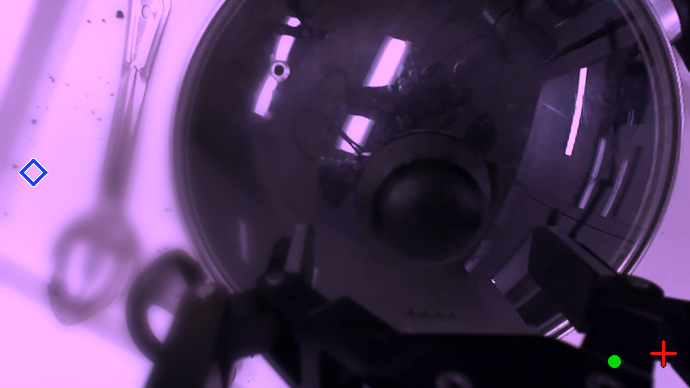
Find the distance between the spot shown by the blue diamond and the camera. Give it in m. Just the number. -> 0.340
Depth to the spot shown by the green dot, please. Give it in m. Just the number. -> 0.078
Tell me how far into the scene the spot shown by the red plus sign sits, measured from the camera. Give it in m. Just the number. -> 0.113
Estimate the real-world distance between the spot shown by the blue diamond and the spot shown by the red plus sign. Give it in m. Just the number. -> 0.430
